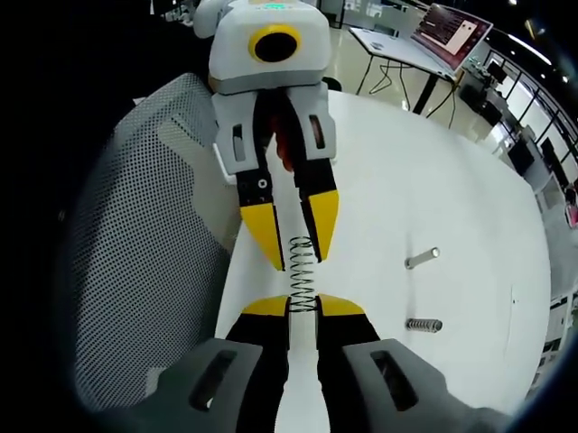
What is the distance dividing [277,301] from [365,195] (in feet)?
0.692

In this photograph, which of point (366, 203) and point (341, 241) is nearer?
point (341, 241)

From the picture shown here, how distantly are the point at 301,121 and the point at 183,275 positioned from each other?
0.197 metres

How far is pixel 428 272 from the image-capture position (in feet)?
0.692

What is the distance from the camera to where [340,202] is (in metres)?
0.254

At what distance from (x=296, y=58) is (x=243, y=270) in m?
0.207

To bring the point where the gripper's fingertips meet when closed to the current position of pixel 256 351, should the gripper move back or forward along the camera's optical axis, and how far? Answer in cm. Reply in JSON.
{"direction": "back", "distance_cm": 7.3}

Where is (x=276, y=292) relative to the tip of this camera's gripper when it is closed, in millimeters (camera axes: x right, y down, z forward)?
(-26, 27, 73)

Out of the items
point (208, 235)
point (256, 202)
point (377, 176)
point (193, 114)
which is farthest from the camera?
point (377, 176)

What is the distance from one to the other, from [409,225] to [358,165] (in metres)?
0.122

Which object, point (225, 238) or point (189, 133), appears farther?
point (225, 238)

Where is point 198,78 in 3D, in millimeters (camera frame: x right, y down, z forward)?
(-106, -145, 148)

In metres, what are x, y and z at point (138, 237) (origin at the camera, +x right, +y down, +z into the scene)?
(-0.148, 0.023, 0.134)

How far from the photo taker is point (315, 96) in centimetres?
10.8

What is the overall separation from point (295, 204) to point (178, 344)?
9.28 inches

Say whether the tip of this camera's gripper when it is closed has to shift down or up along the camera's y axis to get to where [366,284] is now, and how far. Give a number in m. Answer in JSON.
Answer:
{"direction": "down", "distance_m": 0.023}

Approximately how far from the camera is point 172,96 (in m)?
0.133

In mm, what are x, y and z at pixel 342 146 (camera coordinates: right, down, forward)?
(78, -112, 304)

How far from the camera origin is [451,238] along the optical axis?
0.773 ft

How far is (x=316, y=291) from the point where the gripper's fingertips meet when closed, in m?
0.082

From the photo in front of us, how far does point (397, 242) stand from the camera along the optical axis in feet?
0.758

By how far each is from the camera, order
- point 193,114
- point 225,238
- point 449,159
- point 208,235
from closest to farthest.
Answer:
point 193,114, point 208,235, point 225,238, point 449,159

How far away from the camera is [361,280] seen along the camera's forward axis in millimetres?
207

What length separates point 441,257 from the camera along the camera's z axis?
0.221m

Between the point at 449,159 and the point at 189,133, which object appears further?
the point at 449,159

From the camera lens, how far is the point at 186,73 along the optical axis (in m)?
0.133

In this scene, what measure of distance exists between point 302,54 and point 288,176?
0.197 m
